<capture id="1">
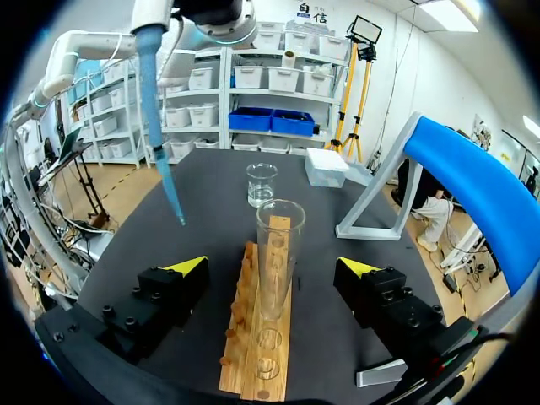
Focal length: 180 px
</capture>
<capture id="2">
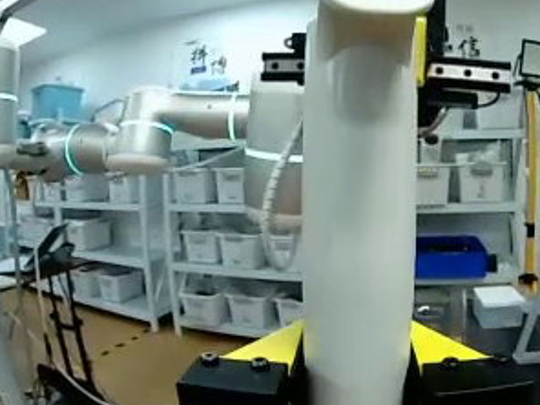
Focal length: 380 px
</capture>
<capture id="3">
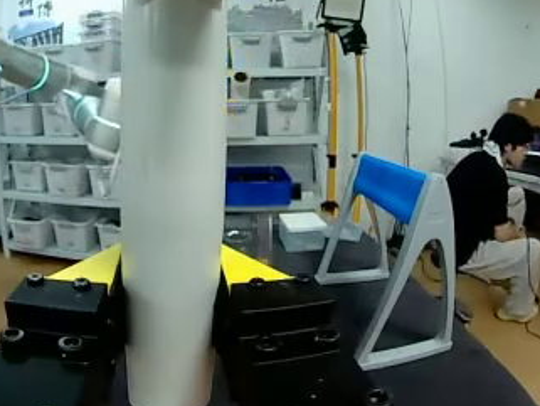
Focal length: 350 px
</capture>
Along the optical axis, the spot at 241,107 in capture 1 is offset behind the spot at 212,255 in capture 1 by 5.7 feet.
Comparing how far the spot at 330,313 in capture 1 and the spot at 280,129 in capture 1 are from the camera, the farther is the spot at 280,129 in capture 1.
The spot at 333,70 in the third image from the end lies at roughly 5.2 feet from the camera.
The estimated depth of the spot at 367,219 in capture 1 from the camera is 1.3 feet.
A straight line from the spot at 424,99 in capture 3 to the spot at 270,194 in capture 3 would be 5.5 feet long.
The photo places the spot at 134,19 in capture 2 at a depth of 10.7 feet.
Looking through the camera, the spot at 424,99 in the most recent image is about 9.1 feet away.
